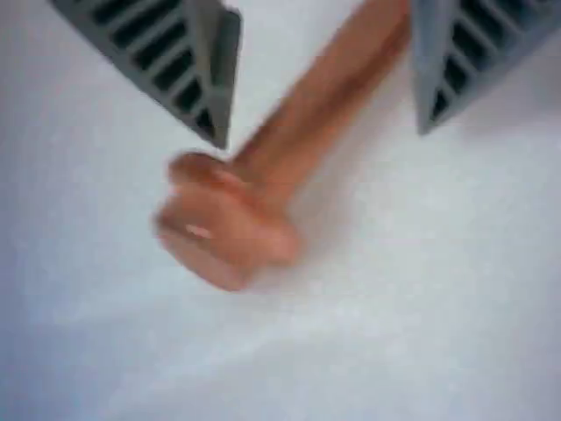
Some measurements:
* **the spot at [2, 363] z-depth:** 151 mm
